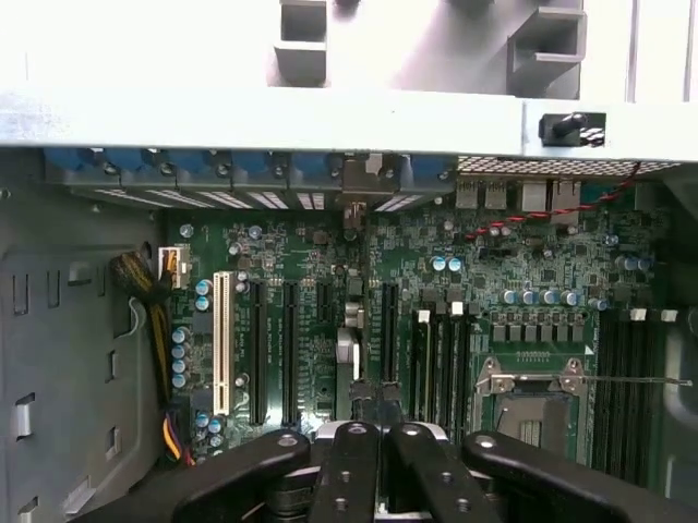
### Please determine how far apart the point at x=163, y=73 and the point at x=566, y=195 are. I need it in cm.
25.8 cm

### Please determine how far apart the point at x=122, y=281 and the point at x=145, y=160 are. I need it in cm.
7.3 cm

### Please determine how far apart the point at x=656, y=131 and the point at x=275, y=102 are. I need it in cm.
10.9 cm

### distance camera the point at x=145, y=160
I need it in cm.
14.7 cm

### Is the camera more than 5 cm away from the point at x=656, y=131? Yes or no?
yes

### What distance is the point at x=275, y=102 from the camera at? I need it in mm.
116 mm

